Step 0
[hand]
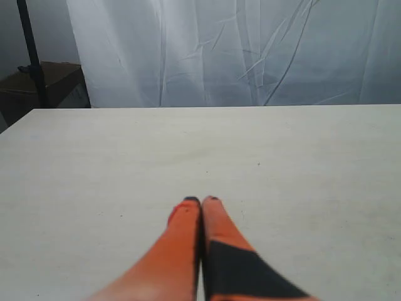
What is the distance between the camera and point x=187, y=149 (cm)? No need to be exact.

53

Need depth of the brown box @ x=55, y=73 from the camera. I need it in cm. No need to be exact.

88

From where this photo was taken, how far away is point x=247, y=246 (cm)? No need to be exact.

8

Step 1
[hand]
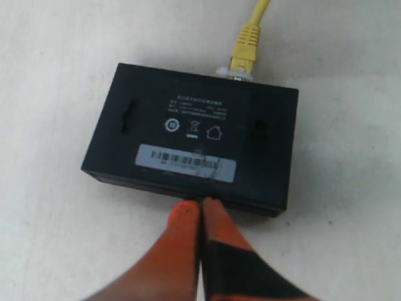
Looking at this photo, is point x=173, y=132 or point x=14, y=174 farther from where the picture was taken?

point x=14, y=174

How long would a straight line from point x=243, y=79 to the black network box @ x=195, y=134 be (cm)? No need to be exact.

4

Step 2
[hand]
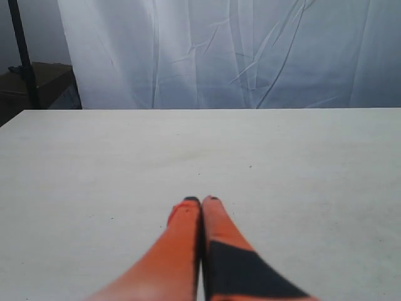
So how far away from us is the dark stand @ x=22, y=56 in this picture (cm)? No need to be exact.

75

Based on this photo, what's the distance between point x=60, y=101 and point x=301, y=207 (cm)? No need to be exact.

73

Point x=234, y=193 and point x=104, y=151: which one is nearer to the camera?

point x=234, y=193

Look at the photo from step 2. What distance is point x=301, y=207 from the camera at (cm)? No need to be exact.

40

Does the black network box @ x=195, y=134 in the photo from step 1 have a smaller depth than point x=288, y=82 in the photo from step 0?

Yes

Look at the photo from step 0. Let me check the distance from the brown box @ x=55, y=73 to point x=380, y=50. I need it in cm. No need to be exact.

86

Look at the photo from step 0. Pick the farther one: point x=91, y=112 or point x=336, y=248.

point x=91, y=112

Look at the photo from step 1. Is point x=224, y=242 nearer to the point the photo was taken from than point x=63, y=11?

Yes

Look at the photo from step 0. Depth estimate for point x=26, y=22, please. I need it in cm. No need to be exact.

73

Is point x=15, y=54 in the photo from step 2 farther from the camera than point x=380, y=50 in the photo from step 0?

Yes

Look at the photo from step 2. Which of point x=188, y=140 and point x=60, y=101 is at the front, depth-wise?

point x=188, y=140

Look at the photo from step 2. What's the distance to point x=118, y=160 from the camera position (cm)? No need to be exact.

51

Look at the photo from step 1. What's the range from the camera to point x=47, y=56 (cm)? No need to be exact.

17

